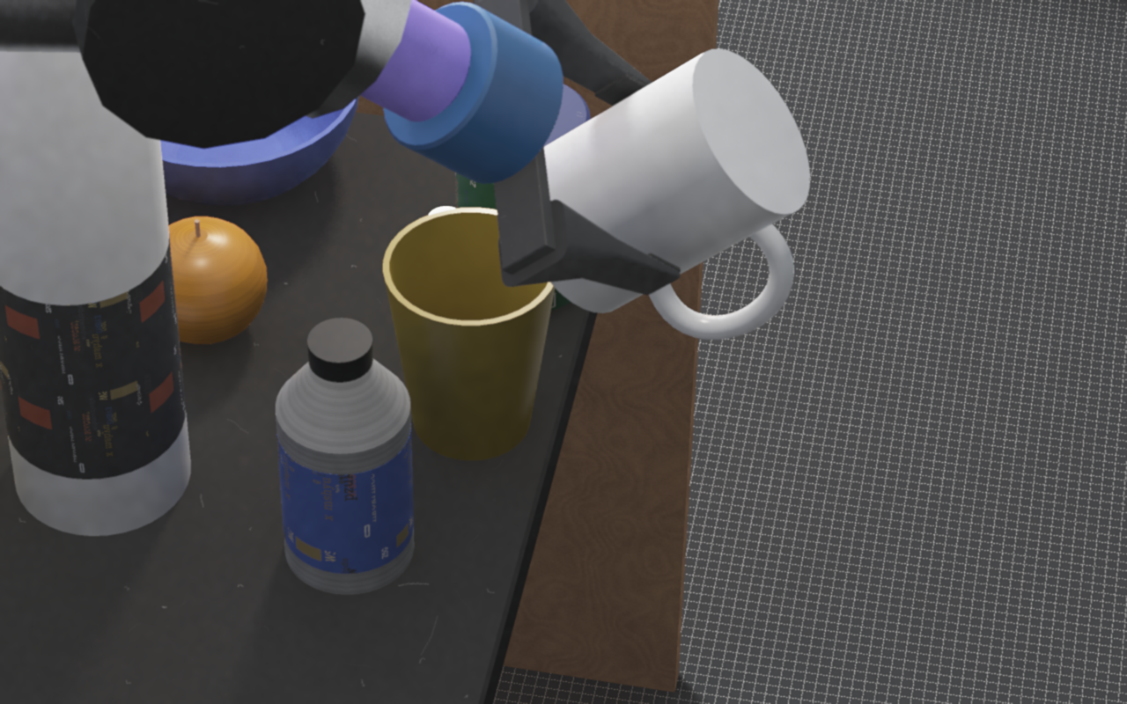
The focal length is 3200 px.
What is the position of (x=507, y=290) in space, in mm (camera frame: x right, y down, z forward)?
(-28, -31, 1617)

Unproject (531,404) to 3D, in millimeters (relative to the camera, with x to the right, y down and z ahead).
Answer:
(-16, 26, 1614)

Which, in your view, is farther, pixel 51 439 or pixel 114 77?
pixel 51 439

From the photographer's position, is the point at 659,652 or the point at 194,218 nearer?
the point at 194,218

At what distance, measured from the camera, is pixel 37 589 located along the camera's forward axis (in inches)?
61.02

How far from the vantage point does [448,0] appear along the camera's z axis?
82.42 inches

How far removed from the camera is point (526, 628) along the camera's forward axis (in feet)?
8.219

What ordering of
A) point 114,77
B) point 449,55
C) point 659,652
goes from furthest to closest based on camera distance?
point 659,652, point 449,55, point 114,77

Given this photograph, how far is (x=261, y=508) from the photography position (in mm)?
1591

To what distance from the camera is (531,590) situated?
2.474 metres

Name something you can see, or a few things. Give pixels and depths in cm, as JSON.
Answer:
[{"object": "mug", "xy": [688, 183], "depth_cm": 124.4}, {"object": "cup", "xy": [460, 360], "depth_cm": 155.5}]

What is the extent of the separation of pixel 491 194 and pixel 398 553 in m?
0.203

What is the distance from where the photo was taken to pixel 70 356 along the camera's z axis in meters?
1.491

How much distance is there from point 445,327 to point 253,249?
0.529 feet

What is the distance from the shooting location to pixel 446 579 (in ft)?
5.112

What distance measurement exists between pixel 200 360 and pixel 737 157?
0.499 m

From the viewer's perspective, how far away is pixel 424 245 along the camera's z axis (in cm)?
159.7

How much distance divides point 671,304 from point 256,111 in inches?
10.35
